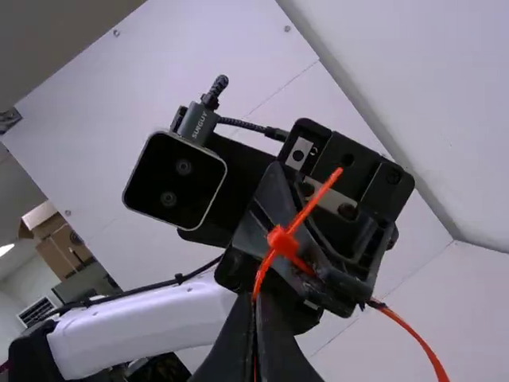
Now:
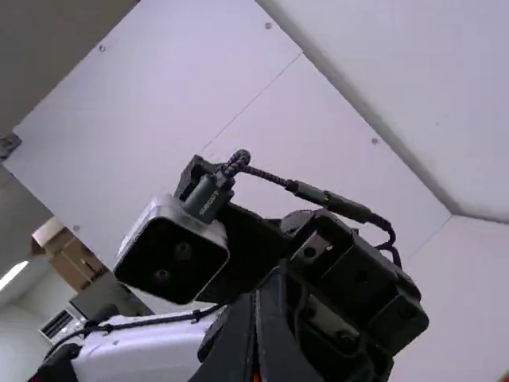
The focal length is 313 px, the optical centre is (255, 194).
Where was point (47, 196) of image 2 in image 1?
[41, 177]
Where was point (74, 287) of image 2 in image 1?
[58, 276]
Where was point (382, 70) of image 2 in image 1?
[399, 84]
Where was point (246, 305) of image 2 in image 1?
on the gripper
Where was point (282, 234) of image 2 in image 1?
moved
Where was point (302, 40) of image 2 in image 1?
[319, 47]
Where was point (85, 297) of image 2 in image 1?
[69, 286]
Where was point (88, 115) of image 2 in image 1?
[94, 99]
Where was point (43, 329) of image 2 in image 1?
[21, 315]
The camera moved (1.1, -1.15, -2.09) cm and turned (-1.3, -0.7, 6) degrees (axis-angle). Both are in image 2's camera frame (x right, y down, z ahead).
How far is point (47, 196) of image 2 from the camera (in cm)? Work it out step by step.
Same point in image 1: (41, 177)
Lens distortion: small
Without the rotation = (41, 177) rotated by (1.3, 0.7, -6) degrees = (45, 192)
Disparity in y = 192 - 196 = -4 px, too small to triangulate
Depth by eye ≈ 80.9 cm
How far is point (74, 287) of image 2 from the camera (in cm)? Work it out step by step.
Same point in image 1: (58, 276)
Lens distortion: small
Without the rotation = (58, 276) rotated by (1.3, 0.7, -6) degrees = (74, 288)
Disparity in y = 288 - 287 = 1 px, too small to triangulate
Depth by eye ≈ 258.0 cm
